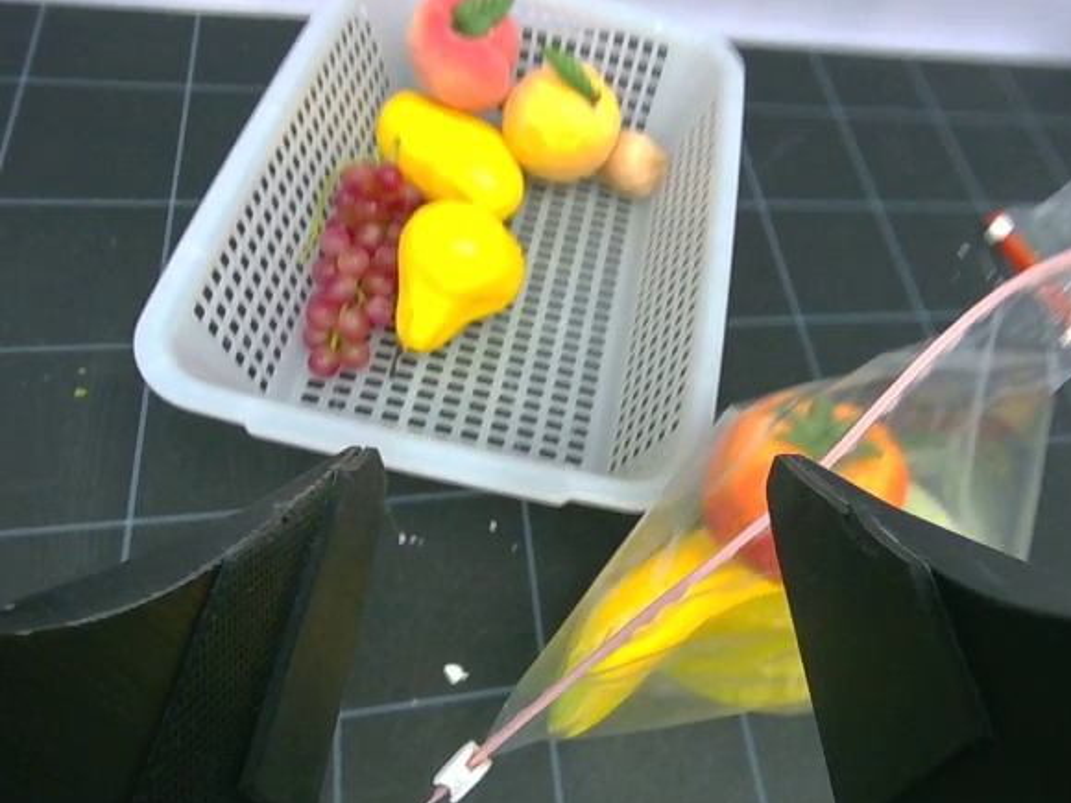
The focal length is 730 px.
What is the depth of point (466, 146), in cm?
45.8
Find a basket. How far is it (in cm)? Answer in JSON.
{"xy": [674, 309], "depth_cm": 41.6}
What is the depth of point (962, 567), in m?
0.082
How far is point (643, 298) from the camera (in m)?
0.474
